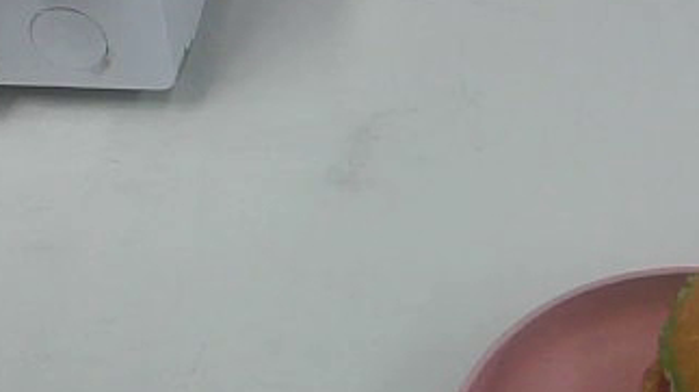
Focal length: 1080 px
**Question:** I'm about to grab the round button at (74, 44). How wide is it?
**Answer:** Approx. 3.5 cm.

